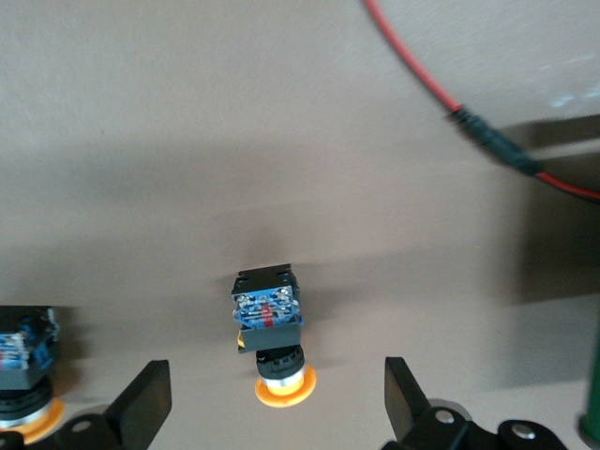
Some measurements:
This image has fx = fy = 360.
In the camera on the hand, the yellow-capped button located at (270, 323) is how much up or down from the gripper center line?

Up 0.6 cm.

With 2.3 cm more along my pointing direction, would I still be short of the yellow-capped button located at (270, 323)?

Yes.

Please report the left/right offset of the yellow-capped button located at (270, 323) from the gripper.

Left 0.8 cm.

